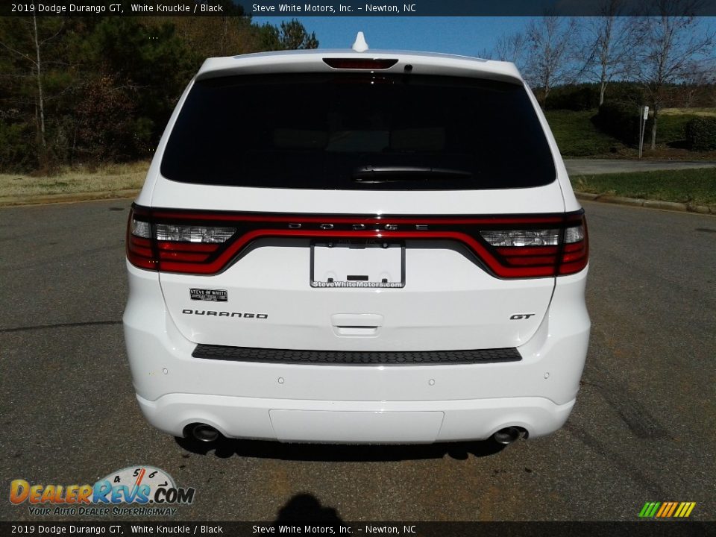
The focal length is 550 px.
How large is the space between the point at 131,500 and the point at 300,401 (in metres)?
1.08

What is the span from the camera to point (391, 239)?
6.59ft

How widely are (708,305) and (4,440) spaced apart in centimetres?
566

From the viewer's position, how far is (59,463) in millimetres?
2717

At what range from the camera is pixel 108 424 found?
10.0ft

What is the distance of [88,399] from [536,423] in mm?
2591

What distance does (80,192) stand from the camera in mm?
12508

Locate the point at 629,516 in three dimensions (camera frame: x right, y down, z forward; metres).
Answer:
(1.18, 1.08, 2.42)

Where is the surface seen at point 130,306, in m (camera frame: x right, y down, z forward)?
(-0.92, 0.15, 2.23)

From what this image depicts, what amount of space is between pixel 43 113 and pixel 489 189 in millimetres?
21344

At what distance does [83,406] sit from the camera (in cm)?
324

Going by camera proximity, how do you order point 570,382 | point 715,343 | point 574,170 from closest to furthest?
1. point 570,382
2. point 715,343
3. point 574,170

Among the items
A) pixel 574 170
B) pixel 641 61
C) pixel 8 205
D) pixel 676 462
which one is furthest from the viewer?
pixel 641 61

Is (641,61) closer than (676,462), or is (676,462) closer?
(676,462)

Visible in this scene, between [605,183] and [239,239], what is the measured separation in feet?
48.3

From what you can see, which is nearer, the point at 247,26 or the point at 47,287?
the point at 47,287

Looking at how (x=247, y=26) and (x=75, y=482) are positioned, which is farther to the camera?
(x=247, y=26)

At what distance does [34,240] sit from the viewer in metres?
7.76

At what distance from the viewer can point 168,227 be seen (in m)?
2.06

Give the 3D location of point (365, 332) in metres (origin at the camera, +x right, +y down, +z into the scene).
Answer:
(0.03, 0.24, 2.09)

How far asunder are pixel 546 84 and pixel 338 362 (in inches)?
1565

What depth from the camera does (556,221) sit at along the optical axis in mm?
2072

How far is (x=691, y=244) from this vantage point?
307 inches
